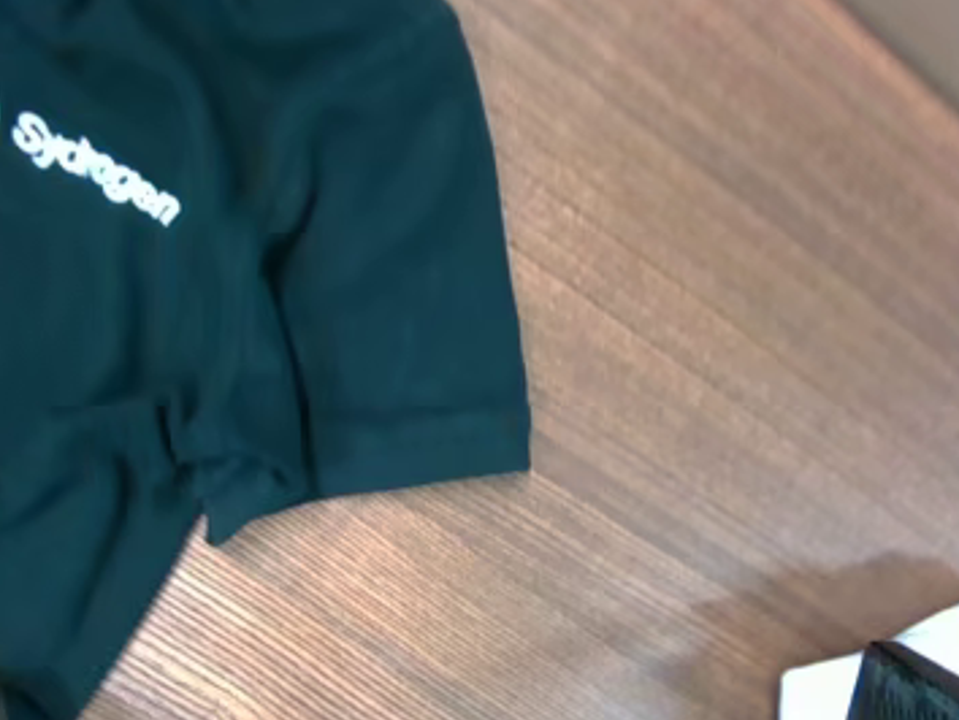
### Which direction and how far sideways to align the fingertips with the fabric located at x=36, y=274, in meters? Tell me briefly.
Looks like 0.130 meters left.

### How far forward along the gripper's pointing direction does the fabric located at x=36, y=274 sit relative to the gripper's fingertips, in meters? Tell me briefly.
Around 0.203 meters to go.

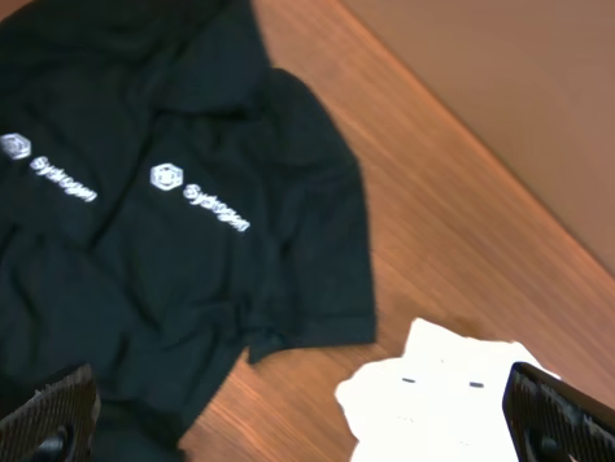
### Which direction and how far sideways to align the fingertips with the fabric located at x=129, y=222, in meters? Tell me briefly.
Looks like 0.141 meters left.

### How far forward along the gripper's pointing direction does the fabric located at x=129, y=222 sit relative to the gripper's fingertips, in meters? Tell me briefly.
Around 0.238 meters to go.

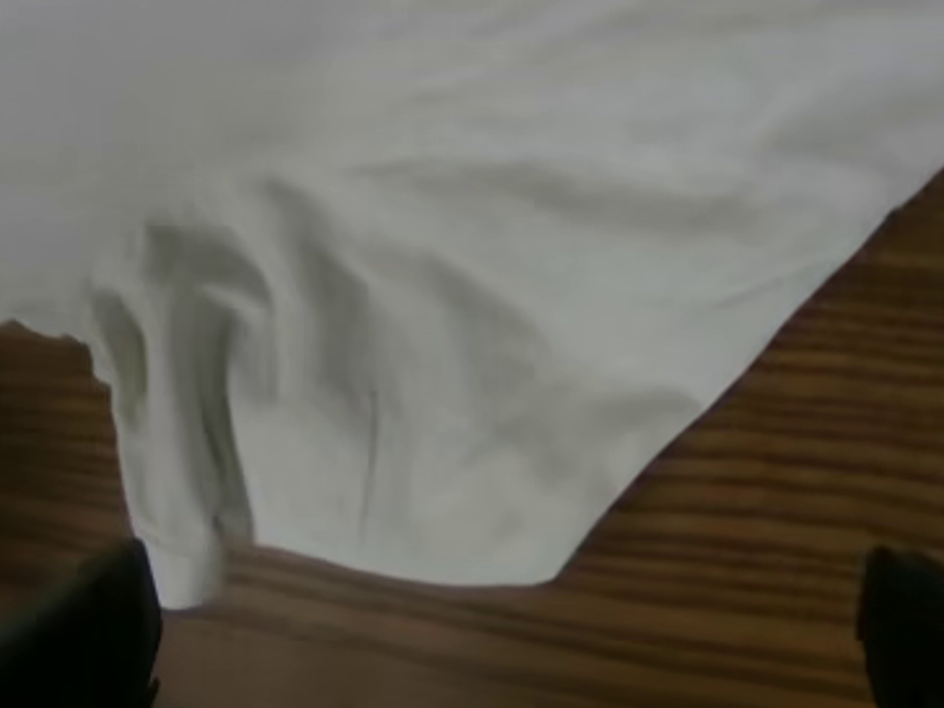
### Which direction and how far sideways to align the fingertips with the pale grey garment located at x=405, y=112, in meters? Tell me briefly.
Looks like 0.029 meters left.

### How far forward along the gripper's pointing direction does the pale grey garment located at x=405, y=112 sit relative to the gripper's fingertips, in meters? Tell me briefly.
Around 0.121 meters to go.

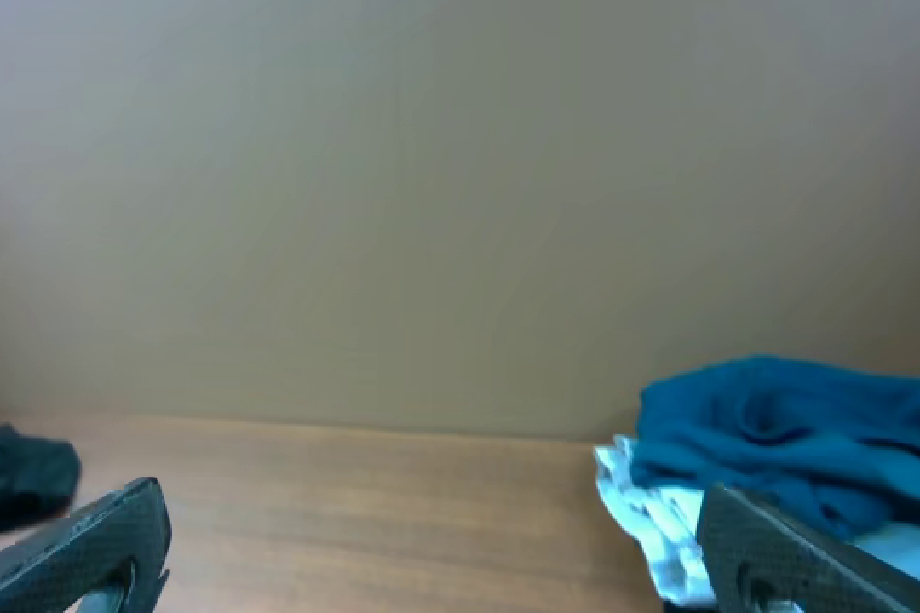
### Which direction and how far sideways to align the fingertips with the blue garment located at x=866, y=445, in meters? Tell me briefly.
Looks like 0.293 meters right.

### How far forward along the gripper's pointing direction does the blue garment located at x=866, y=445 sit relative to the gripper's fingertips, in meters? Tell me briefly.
Around 0.239 meters to go.

